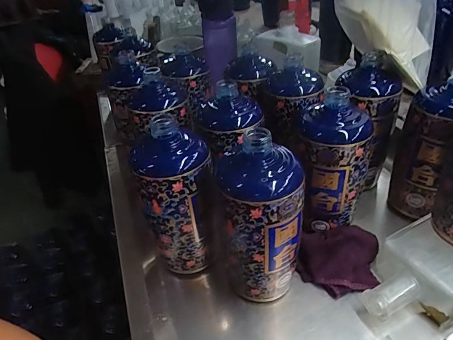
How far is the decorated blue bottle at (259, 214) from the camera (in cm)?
33.0
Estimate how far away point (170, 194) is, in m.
0.33
